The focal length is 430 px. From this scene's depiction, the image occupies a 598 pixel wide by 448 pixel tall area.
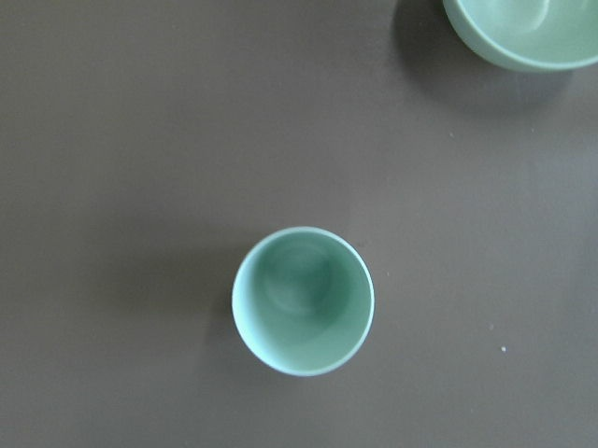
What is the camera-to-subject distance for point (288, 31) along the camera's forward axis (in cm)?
29.3

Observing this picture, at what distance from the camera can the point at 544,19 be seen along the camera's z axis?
0.970 ft

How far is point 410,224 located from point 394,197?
22mm

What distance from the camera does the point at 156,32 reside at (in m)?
0.29

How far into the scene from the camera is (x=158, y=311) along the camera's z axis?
0.31 m

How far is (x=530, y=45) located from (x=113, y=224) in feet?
1.02

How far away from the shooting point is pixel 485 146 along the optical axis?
303 millimetres

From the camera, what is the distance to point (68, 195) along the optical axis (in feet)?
0.98

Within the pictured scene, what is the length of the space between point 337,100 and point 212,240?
5.14 inches

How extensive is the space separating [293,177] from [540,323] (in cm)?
20.9

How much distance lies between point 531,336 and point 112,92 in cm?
34.3

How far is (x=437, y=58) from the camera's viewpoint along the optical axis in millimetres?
298

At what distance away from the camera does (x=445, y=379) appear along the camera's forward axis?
0.32m

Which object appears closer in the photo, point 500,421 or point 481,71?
point 481,71

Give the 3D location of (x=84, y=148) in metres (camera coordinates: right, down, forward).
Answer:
(-0.148, -0.051, 0.296)

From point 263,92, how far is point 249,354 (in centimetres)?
18.4

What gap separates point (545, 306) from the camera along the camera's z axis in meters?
0.31

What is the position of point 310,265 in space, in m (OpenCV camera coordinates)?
(0.007, 0.030, 0.305)

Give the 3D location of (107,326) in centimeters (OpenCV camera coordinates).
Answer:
(-13.6, 7.3, 30.6)

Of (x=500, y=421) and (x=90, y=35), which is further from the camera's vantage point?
(x=500, y=421)
